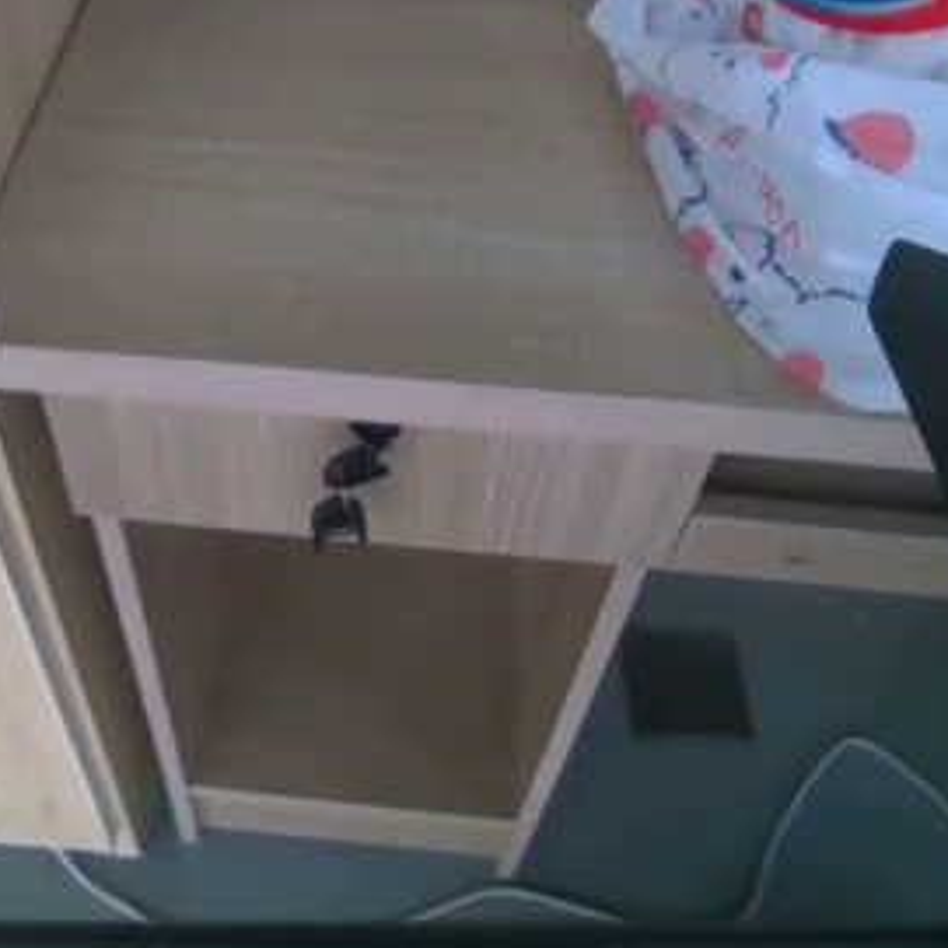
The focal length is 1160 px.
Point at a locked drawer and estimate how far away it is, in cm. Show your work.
Pixel: (169, 463)
Edge pixels: (60, 457), (687, 509)
Apparent size = √((687 − 60)² + (509 − 457)²) = 629 px
Physical size ≈ 28.1 cm
Depth = focal length × physical size ÷ apparent size = 1160 × 28.1 ÷ 629 = 51.8 cm
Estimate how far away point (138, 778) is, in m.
0.891
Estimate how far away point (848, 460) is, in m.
0.446
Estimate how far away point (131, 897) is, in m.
0.967
